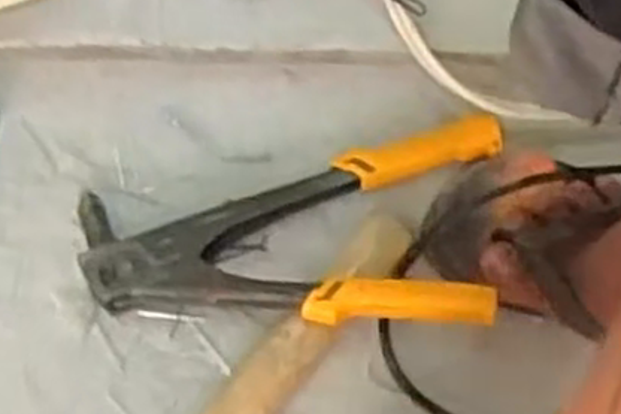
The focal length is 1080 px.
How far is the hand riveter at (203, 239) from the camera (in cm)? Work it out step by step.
Opposite edges: (93, 297), (490, 289)
Actual size ≈ 25.2 cm
Apparent size = √((490 − 93)² + (297 − 289)²) = 397 px
Depth = focal length × actual size / apparent size = 1080 × 25.2 / 397 = 68.6 cm
